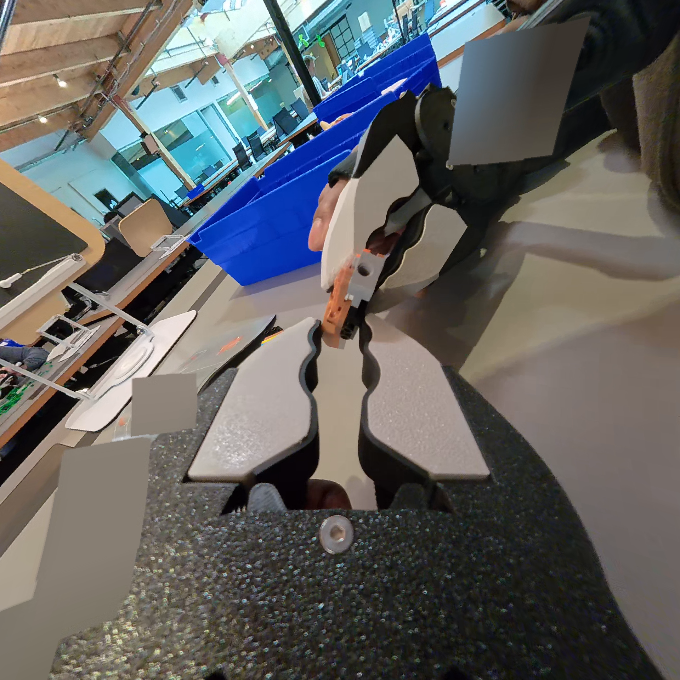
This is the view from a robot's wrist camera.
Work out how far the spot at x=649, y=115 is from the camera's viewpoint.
Estimated at 6.3 inches.
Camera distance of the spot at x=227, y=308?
17.5 inches from the camera.
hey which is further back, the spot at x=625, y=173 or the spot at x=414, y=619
The spot at x=625, y=173 is deeper.
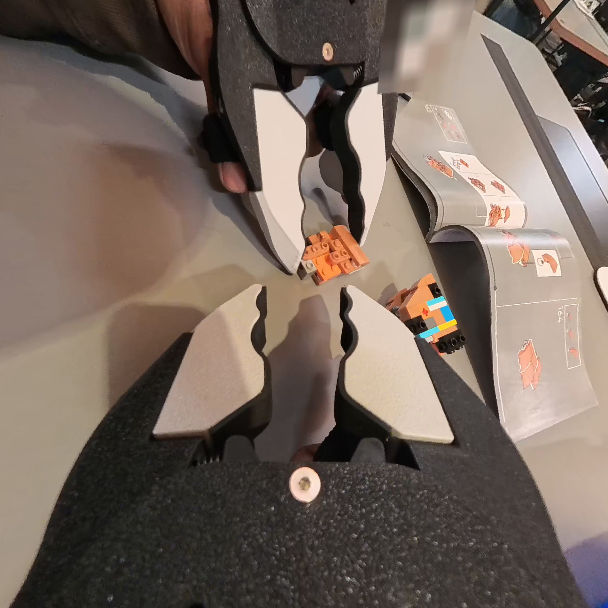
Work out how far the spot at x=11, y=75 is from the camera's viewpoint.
Estimated at 6.2 inches.
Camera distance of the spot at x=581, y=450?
8.0 inches from the camera.
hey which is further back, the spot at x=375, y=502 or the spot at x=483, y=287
The spot at x=483, y=287 is deeper.
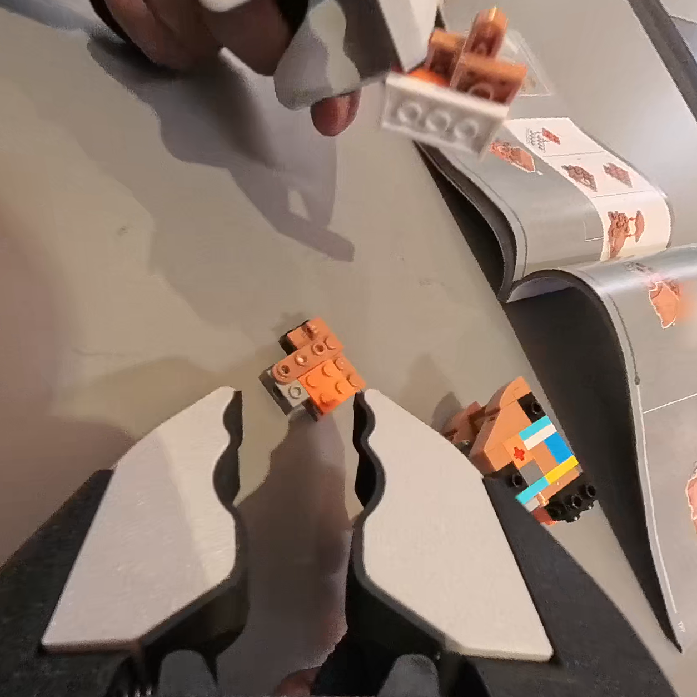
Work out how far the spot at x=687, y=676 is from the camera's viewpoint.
Estimated at 6.9 inches.
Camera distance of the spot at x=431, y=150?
10.1 inches from the camera.
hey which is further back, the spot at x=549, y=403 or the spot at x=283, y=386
The spot at x=549, y=403 is deeper.
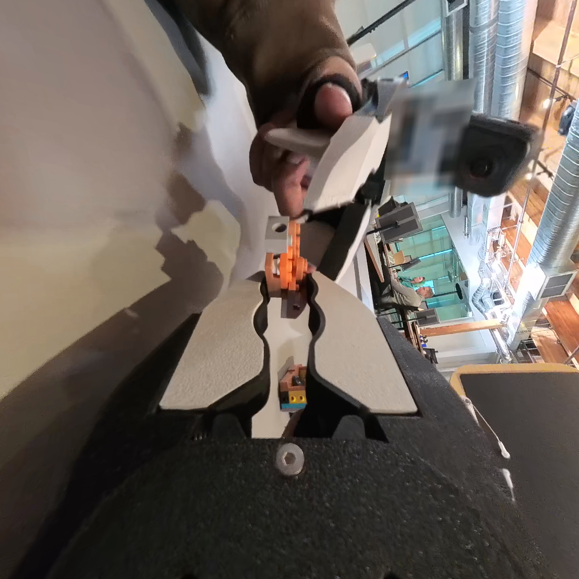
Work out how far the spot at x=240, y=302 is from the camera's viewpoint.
Estimated at 4.0 inches.
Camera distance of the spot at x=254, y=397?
2.8 inches from the camera.
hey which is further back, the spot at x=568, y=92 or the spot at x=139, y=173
The spot at x=568, y=92 is deeper.
